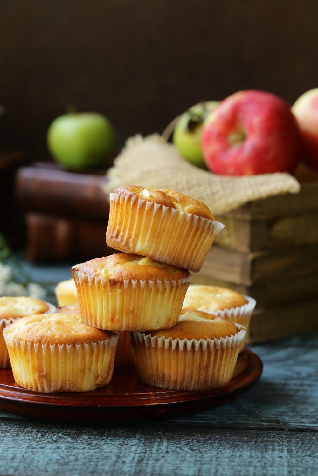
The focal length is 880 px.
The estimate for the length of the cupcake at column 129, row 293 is 64 mm.
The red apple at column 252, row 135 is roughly 78 mm across.
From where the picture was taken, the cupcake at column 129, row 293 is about 521 mm away.
